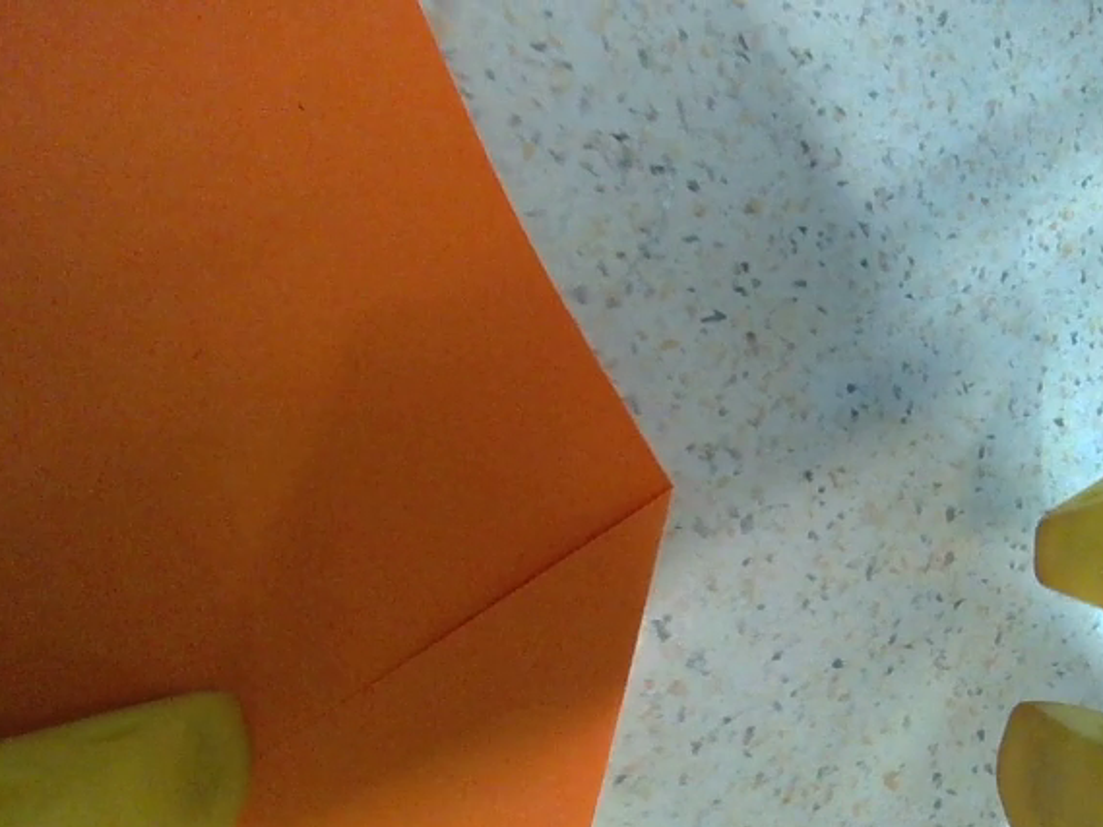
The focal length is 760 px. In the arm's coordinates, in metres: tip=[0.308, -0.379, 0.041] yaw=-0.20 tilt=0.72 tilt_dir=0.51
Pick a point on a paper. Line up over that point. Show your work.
Paper: pixel (282, 388)
Where the gripper would land: (525, 685)
Error right in the picture ≈ -0.033 m
Error up in the picture ≈ 0.044 m
Picture right, in the arm's axes = (cos(yaw), sin(yaw)) = (cos(-0.20), sin(-0.20)) = (0.980, -0.199)
Picture up, in the arm's axes = (-sin(yaw), cos(yaw)) = (0.199, 0.980)
Move = error right × picture right + error up × picture up = -0.033 × (0.980, -0.199) + 0.044 × (0.199, 0.980) = (-0.024, 0.050) m
Target = tip + move = (0.308, -0.379) + (-0.024, 0.050) = (0.284, -0.329) m
Length of the move = √((-0.024)² + 0.050²) = 0.055 m
Lined up to begin with (within 0.02 m)? 0.055 ≥ 0.02, so no
